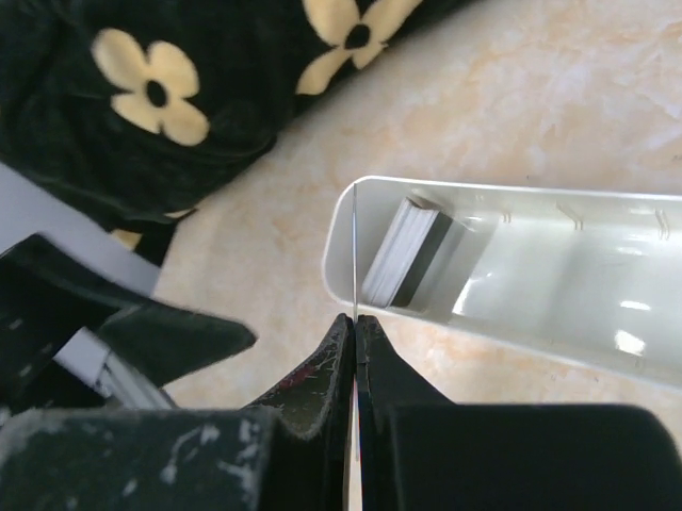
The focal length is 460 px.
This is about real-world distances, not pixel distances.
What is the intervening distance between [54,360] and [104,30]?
28.9 cm

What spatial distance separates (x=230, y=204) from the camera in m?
0.60

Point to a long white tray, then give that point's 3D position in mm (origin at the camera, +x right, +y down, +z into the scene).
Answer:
[664, 273], at (213, 12, 288)

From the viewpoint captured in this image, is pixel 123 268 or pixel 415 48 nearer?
pixel 415 48

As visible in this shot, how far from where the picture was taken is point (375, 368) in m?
0.10

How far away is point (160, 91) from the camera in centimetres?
42.3

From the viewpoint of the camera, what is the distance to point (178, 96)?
42.7cm

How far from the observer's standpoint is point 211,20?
0.38 metres

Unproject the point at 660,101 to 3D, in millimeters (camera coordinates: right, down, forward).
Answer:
(227, -109, 310)

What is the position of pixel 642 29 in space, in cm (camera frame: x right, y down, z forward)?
(22.4, -16.9, 32.7)

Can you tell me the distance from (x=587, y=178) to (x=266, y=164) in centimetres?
36.9

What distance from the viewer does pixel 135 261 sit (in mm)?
709

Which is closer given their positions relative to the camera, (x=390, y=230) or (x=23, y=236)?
(x=390, y=230)

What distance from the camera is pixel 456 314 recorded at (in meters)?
0.38

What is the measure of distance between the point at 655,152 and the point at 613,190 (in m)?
0.04

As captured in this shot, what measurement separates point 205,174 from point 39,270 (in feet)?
1.06

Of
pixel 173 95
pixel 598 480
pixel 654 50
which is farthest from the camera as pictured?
pixel 173 95

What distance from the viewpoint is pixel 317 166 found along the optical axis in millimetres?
518
